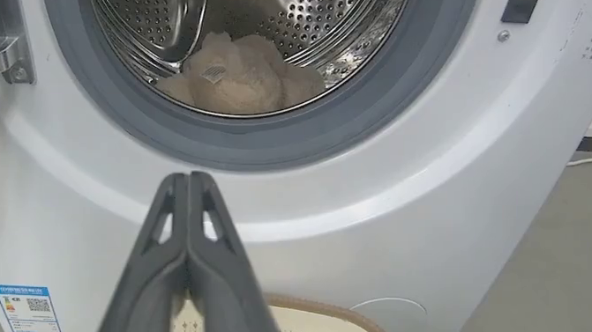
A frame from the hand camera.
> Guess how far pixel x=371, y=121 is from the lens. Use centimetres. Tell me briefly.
Somewhere near 41.9 centimetres.
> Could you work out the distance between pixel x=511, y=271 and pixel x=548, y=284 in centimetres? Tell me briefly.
Approximately 5.8 centimetres.
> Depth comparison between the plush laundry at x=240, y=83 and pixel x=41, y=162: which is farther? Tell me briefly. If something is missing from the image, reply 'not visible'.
The plush laundry at x=240, y=83 is more distant.
